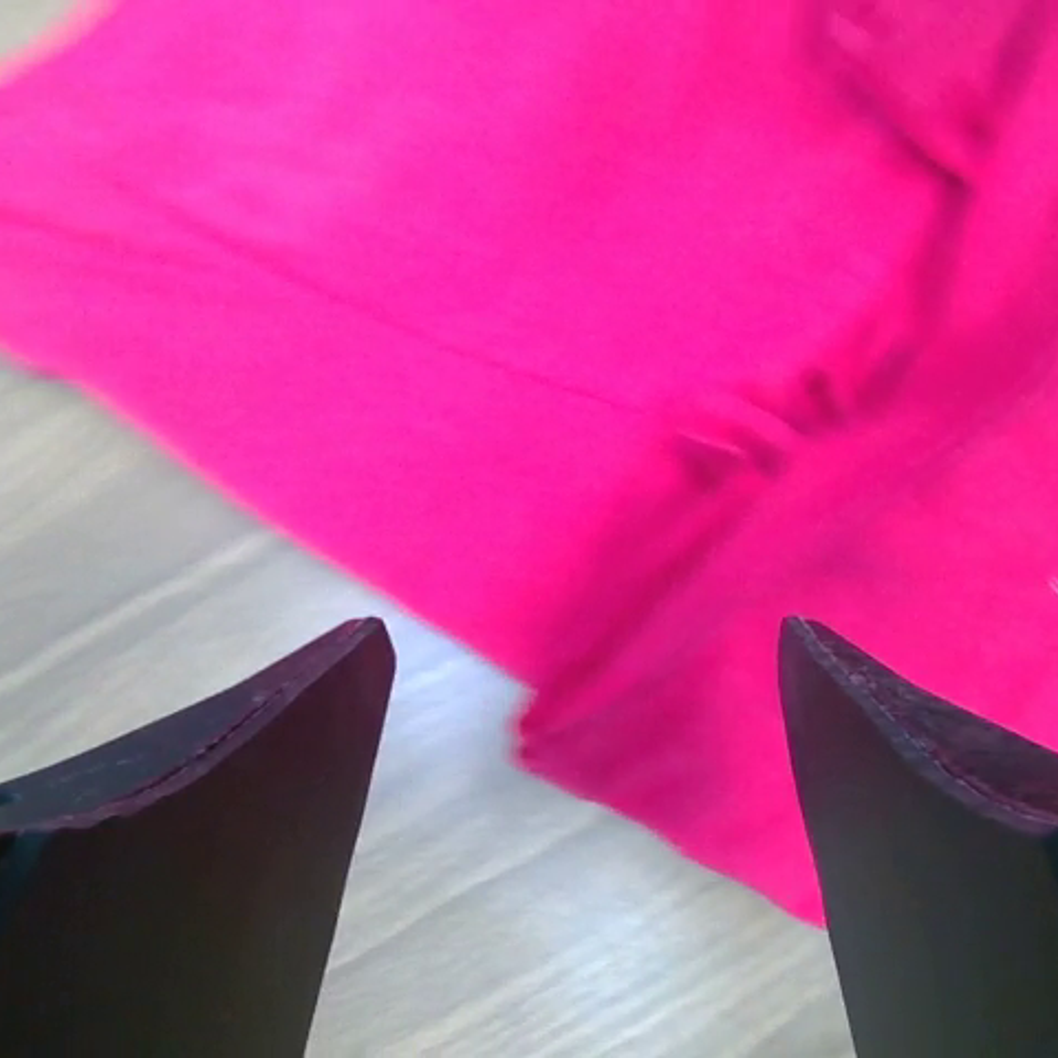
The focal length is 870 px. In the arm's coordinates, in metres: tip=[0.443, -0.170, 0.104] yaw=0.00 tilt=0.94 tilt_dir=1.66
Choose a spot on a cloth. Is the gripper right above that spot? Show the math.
Cloth: at (642, 331)
Spot straight below the gripper: (621, 618)
Error right in the picture ≈ 0.004 m
Error up in the picture ≈ 0.072 m
Picture right, in the arm's axes = (cos(yaw), sin(yaw)) = (cos(0.00), sin(0.00)) = (1.000, 0.000)
Picture up, in the arm's axes = (-sin(yaw), cos(yaw)) = (0.000, 1.000)
Move = error right × picture right + error up × picture up = 0.004 × (1.000, 0.000) + 0.072 × (0.000, 1.000) = (0.004, 0.072) m
New position = tip + move = (0.443, -0.170) + (0.004, 0.072) = (0.447, -0.098) m
Distance to move = √(0.004² + 0.072²) = 0.072 m
Lined up (within 0.02 m)? 0.072 ≥ 0.02, so no
